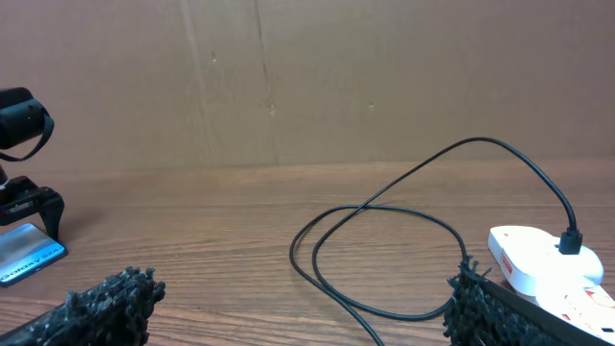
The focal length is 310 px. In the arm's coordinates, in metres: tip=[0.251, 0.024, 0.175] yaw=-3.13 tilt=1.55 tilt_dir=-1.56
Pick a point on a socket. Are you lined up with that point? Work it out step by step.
Socket: pixel (538, 259)
Going straight down, the gripper lands: below the image
Offset right in the image ≈ 0.196 m
Offset up in the image ≈ 0.146 m
Image right, in the arm's axes = (cos(yaw), sin(yaw)) = (cos(-3.13), sin(-3.13)) = (-1.000, -0.012)
Image up, in the arm's axes = (-sin(yaw), cos(yaw)) = (0.012, -1.000)
Move = offset right · image right + offset up · image up = 0.196 · (-1.000, -0.012) + 0.146 · (0.012, -1.000) = (-0.194, -0.148) m
New position = tip + move = (0.251, 0.024) + (-0.194, -0.148) = (0.057, -0.124) m
Length of the move = √((-0.194)² + (-0.148)²) = 0.244 m
Lined up (within 0.02 m)? 0.244 ≥ 0.02, so no
